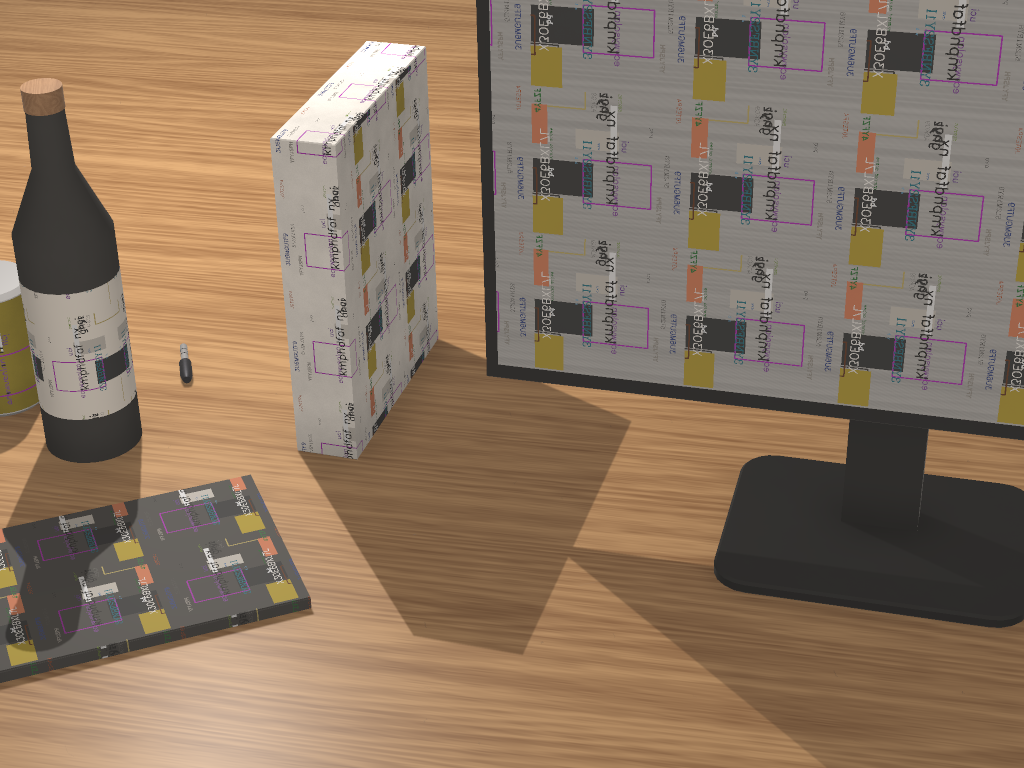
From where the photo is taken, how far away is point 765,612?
1354 millimetres

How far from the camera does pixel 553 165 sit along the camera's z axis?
4.367 ft

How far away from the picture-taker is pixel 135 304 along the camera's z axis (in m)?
1.76

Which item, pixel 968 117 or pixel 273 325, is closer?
pixel 968 117

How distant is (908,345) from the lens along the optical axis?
133.1 centimetres

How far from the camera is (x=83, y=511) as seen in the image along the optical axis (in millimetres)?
1459

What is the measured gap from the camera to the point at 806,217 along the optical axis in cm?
130.2

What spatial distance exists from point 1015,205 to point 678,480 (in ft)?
1.19

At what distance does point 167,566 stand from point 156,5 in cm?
120.7

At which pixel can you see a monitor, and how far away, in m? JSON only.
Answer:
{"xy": [780, 260], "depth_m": 1.323}

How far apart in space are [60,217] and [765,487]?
56.1cm

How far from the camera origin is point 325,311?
1466 mm

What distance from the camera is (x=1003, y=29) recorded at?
1.20m

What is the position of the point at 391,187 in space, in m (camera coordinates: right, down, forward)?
(-0.094, -0.153, 1.520)

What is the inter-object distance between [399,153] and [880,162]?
0.42 metres

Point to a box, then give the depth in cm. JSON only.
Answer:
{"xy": [357, 245], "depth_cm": 146.3}

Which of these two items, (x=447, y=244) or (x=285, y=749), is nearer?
(x=285, y=749)

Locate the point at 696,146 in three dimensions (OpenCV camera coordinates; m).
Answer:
(0.123, -0.158, 1.297)
